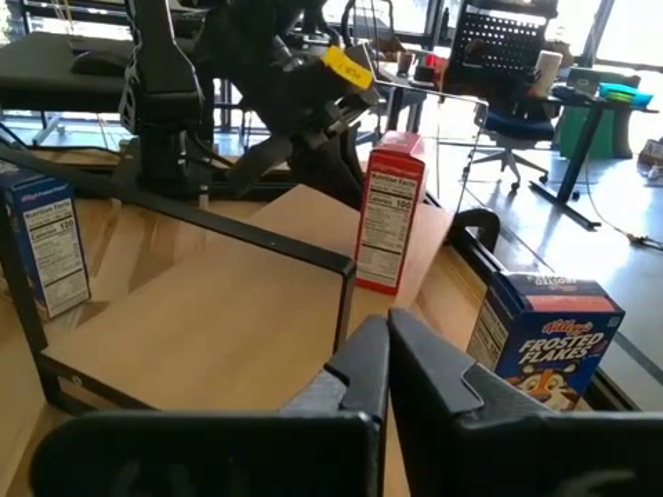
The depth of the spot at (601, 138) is 359 cm.
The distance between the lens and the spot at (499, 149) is 347 cm.
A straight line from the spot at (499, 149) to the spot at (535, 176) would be 36 cm long.
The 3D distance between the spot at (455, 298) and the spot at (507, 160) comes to 330 cm.
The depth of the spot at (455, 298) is 47 cm.
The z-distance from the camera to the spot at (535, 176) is 348 cm.
